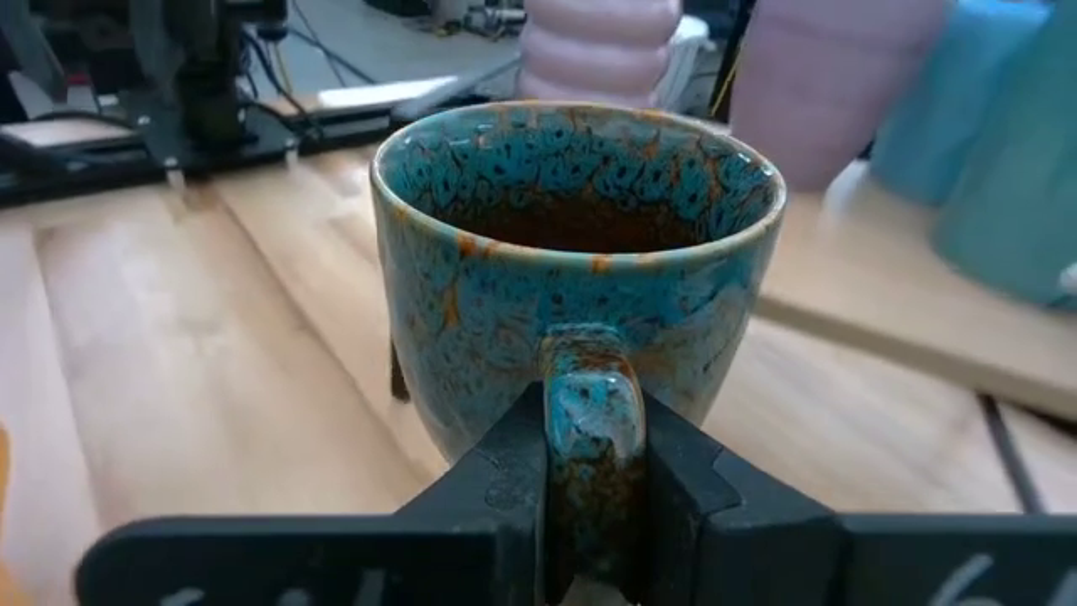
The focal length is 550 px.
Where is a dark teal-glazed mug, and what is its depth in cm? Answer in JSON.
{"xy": [581, 217], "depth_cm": 18.6}
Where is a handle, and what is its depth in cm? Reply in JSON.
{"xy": [596, 428], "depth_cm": 7.9}
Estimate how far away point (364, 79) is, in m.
3.333
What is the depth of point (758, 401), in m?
0.380
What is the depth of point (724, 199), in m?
0.151
